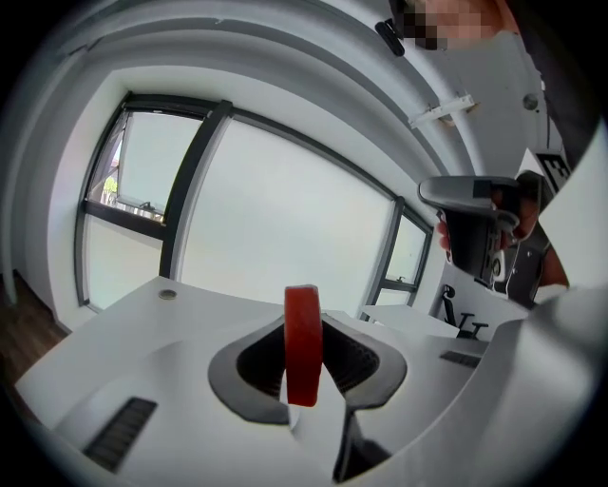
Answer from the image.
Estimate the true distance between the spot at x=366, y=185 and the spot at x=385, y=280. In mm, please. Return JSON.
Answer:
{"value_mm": 904}
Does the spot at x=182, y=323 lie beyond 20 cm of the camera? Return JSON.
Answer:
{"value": true}
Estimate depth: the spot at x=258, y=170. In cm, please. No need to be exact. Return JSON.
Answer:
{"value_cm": 81}
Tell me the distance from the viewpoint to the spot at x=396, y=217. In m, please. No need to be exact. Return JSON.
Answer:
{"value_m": 1.19}
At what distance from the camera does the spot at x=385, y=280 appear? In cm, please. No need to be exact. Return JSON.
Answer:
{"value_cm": 128}
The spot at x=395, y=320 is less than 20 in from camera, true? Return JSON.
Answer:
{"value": false}
